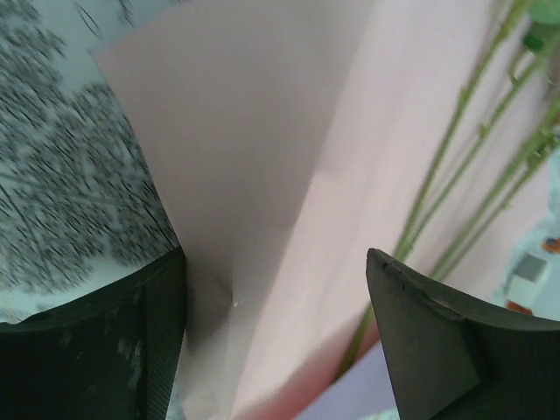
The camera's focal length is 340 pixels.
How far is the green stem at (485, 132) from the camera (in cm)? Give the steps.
Actual span ≈ 18.7 cm
Endpoints: (418, 226), (539, 58)
Span in pixels = √((539 − 418)² + (226 − 58)²) = 207 px
Distance = focal length × actual span ÷ span in pixels = 340 × 18.7 ÷ 207 = 30.7 cm
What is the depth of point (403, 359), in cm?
10.3
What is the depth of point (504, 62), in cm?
28.2
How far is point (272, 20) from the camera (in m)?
0.141
